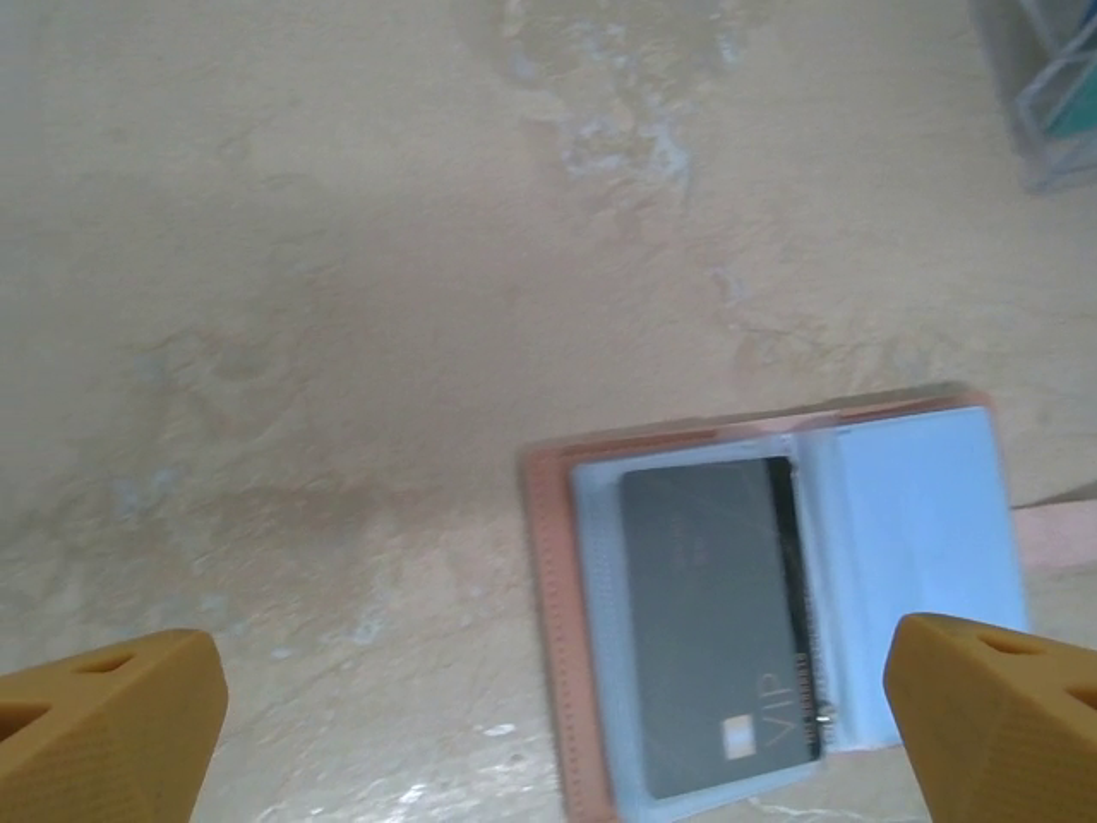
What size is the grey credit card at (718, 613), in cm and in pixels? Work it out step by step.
True span ≈ 8.7 cm
Edge pixels: (705, 465), (734, 779)
Span in the image = sqrt((734 - 705)^2 + (779 - 465)^2) = 315 px
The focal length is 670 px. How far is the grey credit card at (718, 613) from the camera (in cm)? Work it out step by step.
Depth = focal length * true span / span in the image = 670 * 8.7 / 315 = 18.5 cm
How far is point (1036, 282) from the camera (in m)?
0.240
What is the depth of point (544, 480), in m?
0.188
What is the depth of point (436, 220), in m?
0.187
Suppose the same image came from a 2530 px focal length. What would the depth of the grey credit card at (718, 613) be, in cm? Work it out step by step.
Depth = focal length * true span / span in the image = 2530 * 8.7 / 315 = 69.9 cm
